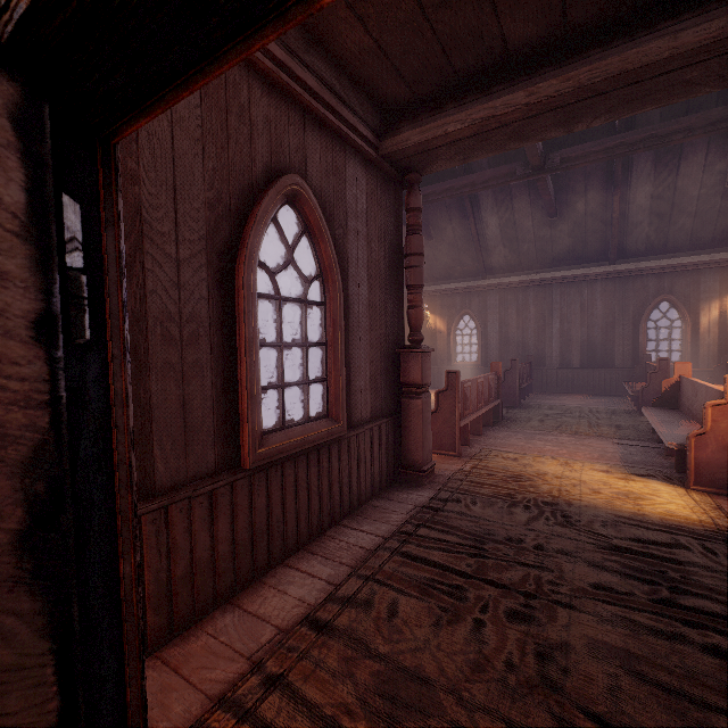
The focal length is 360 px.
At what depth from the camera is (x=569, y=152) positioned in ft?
25.6

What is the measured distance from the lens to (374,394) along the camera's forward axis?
417cm

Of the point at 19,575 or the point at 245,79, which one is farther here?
the point at 245,79

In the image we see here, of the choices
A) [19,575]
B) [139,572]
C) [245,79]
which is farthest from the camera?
[245,79]

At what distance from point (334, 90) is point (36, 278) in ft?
11.9

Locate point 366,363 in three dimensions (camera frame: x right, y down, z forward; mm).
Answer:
(31, -6, 4020)

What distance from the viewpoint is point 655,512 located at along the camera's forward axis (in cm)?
352

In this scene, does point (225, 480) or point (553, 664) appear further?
point (225, 480)

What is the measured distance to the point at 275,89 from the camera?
285 cm

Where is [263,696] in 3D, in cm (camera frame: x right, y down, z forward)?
(-48, 160, 175)

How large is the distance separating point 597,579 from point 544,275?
39.2ft

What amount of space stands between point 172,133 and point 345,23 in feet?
6.25

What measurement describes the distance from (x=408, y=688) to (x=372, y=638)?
13.7 inches

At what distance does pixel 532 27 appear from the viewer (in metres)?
3.05

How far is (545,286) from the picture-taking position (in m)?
12.7

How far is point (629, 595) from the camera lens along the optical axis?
237 centimetres

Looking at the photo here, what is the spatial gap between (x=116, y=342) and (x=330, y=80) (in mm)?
3528

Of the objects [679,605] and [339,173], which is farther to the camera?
[339,173]

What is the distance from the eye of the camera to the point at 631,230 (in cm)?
1081

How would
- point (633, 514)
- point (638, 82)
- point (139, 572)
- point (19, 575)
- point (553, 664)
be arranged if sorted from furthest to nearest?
point (633, 514), point (638, 82), point (553, 664), point (139, 572), point (19, 575)

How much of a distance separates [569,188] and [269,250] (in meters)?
9.41

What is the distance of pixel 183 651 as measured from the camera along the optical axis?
2059 millimetres

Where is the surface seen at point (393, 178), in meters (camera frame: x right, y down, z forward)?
(0.35, -2.27, 4.44)
